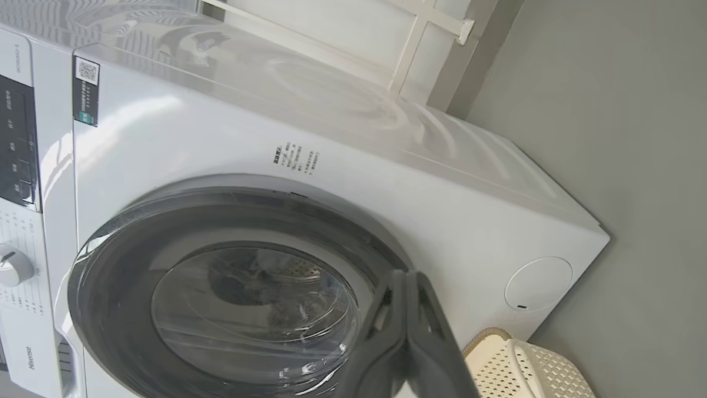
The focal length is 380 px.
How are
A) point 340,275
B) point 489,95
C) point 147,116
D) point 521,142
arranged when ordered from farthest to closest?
point 489,95
point 521,142
point 340,275
point 147,116

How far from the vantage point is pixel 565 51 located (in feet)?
2.476

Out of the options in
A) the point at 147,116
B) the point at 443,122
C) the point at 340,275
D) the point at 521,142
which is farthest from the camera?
the point at 521,142

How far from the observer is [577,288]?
21.34 inches

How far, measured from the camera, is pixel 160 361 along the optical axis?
1.806 feet

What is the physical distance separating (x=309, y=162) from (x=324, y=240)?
8.7cm

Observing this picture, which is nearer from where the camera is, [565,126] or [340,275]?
[340,275]

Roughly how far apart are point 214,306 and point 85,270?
159 millimetres

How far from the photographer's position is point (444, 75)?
45.61 inches

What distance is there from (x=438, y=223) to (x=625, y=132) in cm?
34.7

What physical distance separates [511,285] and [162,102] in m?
0.479

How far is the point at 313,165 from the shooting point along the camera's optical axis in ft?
1.388

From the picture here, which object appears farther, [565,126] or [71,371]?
[565,126]

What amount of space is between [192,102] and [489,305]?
1.495ft

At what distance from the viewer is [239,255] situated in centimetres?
48.4

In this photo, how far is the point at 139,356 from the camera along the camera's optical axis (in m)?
0.530

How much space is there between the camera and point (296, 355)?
1.986ft

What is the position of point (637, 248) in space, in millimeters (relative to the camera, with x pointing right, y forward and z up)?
(381, 464, -66)

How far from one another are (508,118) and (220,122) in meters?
0.732

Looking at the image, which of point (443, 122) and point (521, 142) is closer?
point (443, 122)

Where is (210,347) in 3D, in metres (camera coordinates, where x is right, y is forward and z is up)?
(-0.214, 0.581, -0.225)

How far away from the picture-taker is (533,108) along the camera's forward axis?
0.808 metres

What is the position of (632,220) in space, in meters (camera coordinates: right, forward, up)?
(0.387, 0.483, -0.029)
